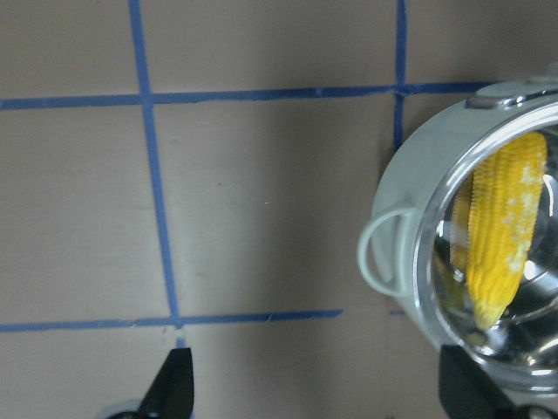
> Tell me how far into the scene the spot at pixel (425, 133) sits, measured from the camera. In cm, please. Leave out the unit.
38
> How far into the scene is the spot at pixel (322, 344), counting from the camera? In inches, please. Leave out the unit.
19
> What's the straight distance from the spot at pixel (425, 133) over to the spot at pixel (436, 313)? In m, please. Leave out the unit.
0.17
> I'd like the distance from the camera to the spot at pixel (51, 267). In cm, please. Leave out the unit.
44
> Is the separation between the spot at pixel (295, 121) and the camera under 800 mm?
Yep.
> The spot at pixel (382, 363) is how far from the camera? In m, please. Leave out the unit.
0.48
